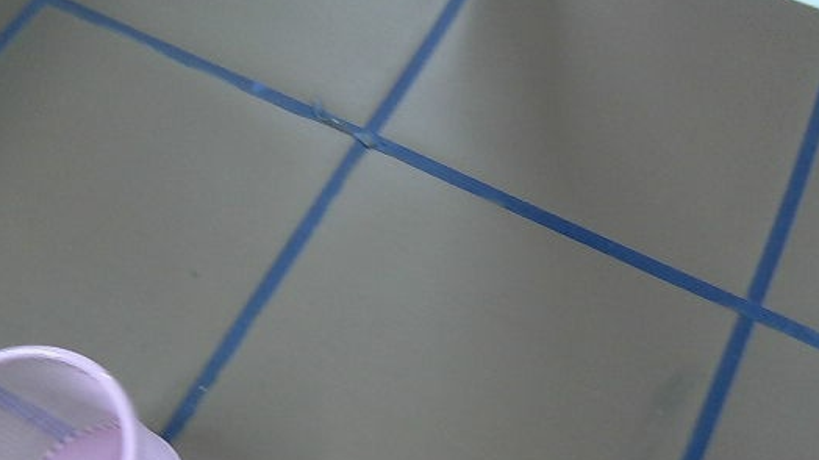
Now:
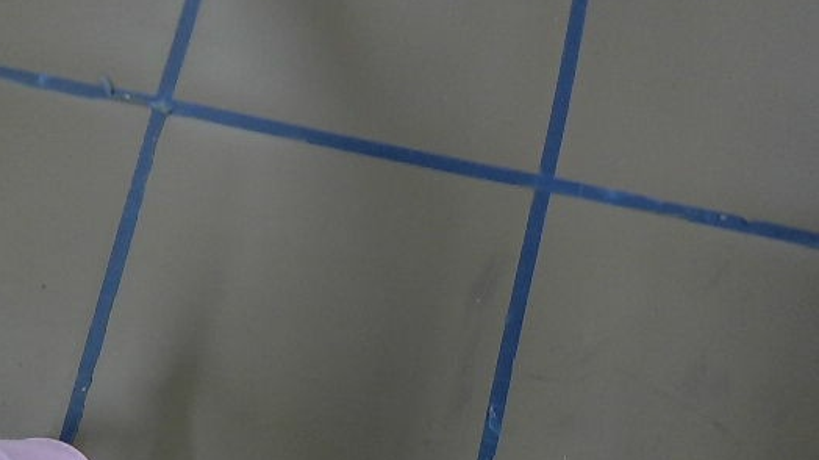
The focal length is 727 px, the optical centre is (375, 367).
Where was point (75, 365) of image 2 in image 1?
[201, 362]
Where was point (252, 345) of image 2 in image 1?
[398, 392]
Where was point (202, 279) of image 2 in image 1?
[362, 311]
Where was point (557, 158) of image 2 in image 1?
[766, 288]
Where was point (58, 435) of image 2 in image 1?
[159, 429]
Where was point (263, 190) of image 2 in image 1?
[448, 241]
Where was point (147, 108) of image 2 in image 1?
[351, 137]
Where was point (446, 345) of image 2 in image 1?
[614, 450]
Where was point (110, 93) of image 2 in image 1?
[319, 115]
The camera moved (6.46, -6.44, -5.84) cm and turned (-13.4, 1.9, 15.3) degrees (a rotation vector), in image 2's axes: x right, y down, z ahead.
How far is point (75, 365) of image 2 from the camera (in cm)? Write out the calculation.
Match in image 1: (201, 362)
Lens distortion: small
Corrected for the turn = (201, 362) rotated by (13.4, -1.9, -15.3) degrees = (153, 241)
Parallax in y = 241 - 365 = -124 px
Pixels from centre = 241 - 367 = -126 px
Depth = (focal length * move down - pixels from centre * move ahead) / parallax = (727 * (-6.44) - (-126) * (-5.84)) / (-124) = (-4681.88 - 735.84) / (-124) = -5417.72 / (-124) = 43.7 cm
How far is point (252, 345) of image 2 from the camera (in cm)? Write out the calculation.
Match in image 1: (398, 392)
Lens distortion: small
Corrected for the turn = (398, 392) rotated by (13.4, -1.9, -15.3) degrees = (357, 218)
Parallax in y = 218 - 345 = -127 px
Pixels from centre = 218 - 367 = -149 px
Depth = (focal length * move down - pixels from centre * move ahead) / parallax = (727 * (-6.44) - (-149) * (-5.84)) / (-127) = (-4681.88 - 870.16) / (-127) = -5552.04 / (-127) = 43.7 cm
